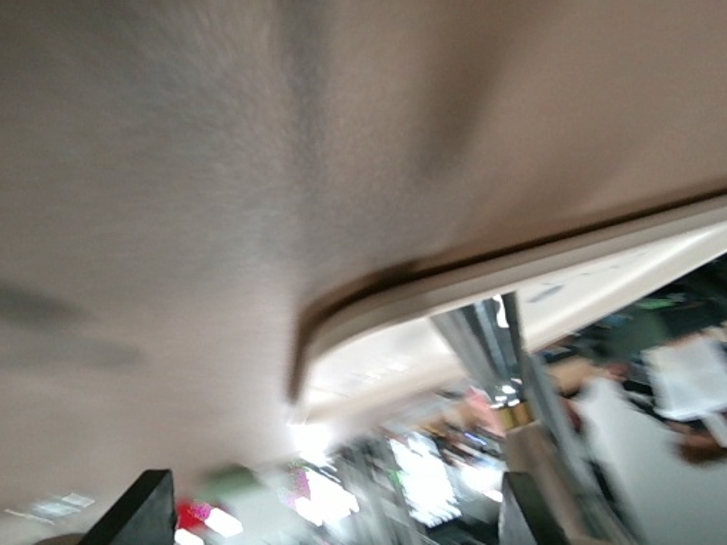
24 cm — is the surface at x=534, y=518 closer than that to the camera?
Yes

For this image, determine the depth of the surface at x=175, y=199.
Somewhere near 9.5 cm.

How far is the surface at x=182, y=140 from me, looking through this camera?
That's 8.1 cm.

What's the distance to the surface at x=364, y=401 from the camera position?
Approximately 51.8 cm.

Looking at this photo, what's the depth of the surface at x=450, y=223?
15.2 cm, roughly.

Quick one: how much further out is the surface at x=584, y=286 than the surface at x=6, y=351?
It's 18.8 cm farther away.

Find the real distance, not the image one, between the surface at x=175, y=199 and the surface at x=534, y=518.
Somewhere around 10.0 cm.

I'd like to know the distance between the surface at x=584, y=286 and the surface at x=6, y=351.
They're about 28.7 cm apart.

